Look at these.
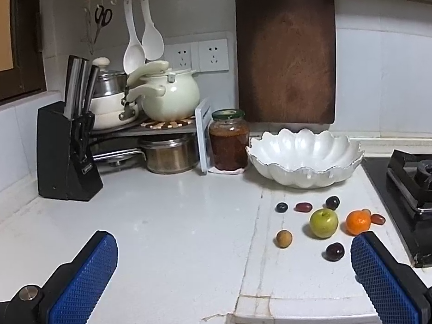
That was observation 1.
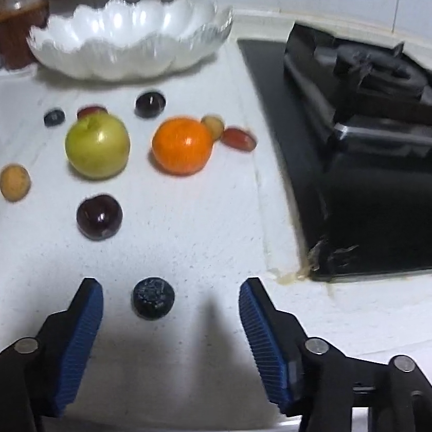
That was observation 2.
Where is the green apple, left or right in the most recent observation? left
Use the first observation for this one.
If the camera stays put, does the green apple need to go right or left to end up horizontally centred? left
